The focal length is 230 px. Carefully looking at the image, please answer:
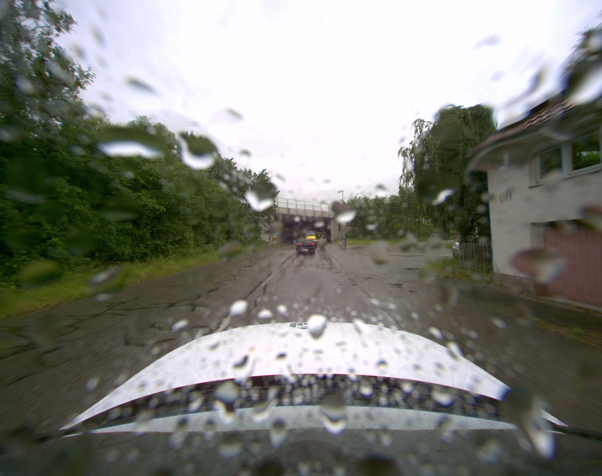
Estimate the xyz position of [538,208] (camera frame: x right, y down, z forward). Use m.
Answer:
(5.99, -0.71, 5.78)

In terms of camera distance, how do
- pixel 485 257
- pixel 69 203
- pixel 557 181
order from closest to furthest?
pixel 557 181 → pixel 485 257 → pixel 69 203

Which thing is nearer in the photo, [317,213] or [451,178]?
[451,178]

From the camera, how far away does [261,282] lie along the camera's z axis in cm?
756

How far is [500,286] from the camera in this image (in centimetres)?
667

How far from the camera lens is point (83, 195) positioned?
339 inches

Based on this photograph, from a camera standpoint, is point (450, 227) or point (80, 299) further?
point (450, 227)

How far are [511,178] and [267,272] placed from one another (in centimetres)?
903

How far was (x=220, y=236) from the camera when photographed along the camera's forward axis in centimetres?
2132

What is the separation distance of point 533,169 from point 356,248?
21731 millimetres

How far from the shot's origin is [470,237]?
30.2 ft

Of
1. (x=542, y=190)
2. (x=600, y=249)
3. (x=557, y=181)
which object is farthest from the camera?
(x=542, y=190)

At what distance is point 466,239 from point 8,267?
16059 mm

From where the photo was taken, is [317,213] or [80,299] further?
[317,213]

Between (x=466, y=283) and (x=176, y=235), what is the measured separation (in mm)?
15947

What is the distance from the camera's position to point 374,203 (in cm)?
5552

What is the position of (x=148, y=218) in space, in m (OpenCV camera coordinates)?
(-8.63, -0.98, 12.41)

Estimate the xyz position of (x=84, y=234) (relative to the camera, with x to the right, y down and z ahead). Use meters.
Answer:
(-8.21, -0.07, 8.38)

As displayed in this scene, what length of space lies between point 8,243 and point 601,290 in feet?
53.9

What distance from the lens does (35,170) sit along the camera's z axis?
9.49 m

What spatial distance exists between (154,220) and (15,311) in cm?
902

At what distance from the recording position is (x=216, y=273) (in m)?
10.1

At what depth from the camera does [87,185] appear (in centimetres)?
1093
